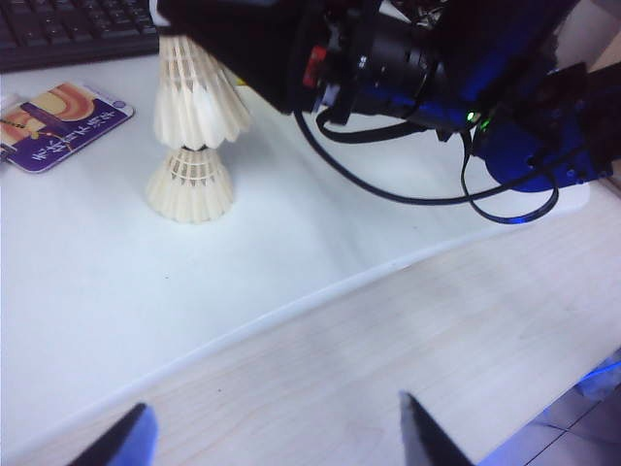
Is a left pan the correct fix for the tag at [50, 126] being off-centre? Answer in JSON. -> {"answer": "yes"}
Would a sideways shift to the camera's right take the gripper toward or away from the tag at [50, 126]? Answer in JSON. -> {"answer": "away from"}
